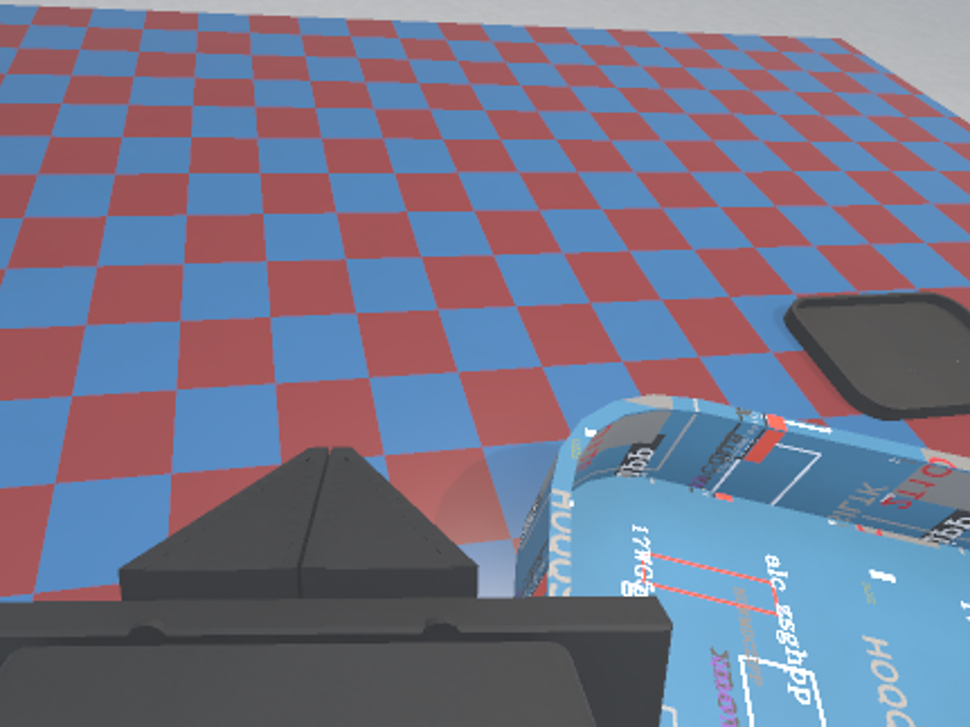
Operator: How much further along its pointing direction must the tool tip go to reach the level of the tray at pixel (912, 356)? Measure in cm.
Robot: Approximately 26.8 cm.
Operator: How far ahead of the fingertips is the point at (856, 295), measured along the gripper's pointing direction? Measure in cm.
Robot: It's 30.3 cm.
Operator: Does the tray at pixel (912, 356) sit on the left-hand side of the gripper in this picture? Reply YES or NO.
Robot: NO
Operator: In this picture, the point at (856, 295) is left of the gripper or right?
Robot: right
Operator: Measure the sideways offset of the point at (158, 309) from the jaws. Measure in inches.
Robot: For the point at (158, 309): 4.5 in left.
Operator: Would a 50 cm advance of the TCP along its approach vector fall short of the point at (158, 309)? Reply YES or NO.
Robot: NO
